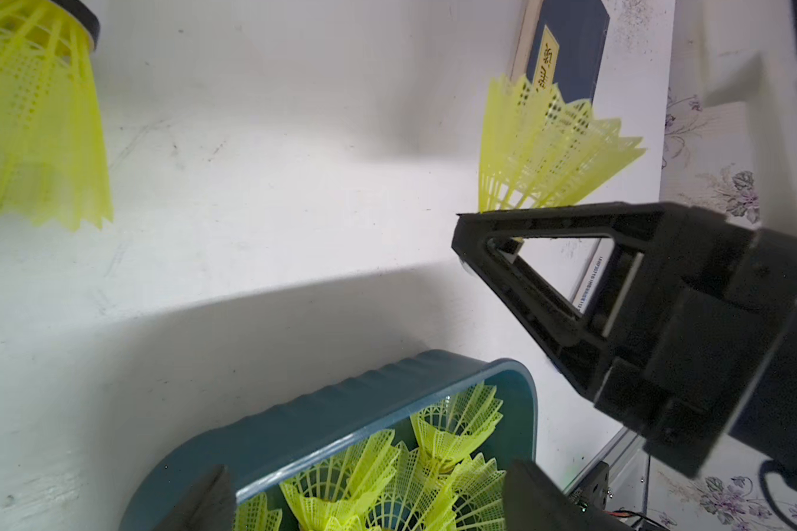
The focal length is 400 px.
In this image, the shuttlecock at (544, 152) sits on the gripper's right.
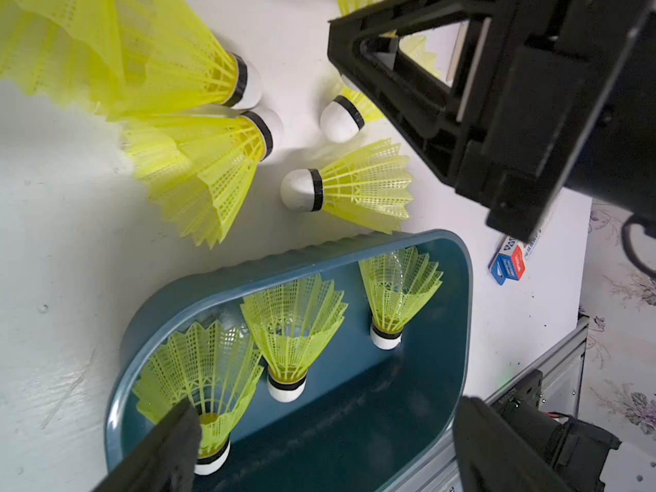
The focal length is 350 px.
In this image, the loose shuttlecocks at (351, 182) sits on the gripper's right.
